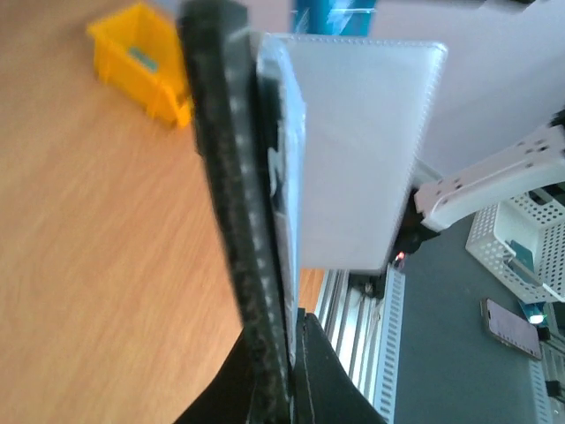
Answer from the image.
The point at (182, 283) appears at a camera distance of 0.461 m.
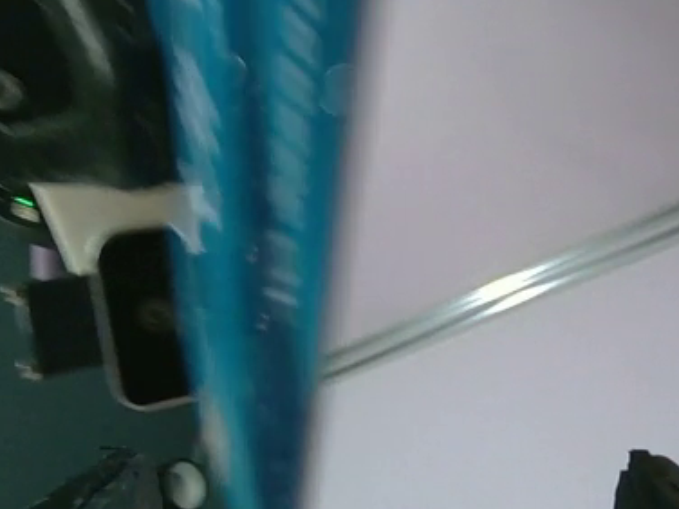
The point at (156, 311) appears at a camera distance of 0.169 m.
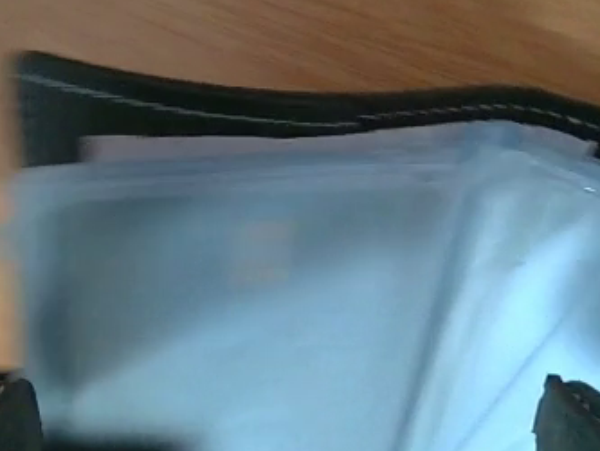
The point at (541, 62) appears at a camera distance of 0.113 m.
